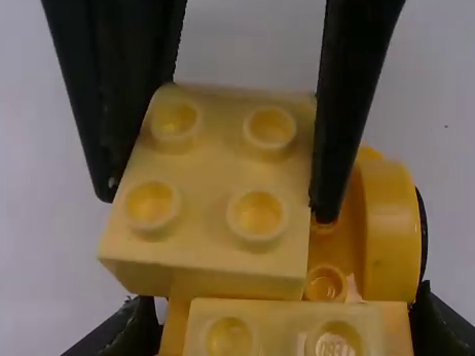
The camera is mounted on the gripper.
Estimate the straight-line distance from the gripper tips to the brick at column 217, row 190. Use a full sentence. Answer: Measured at the fingertips, my distance to the brick at column 217, row 190 is 42 mm.
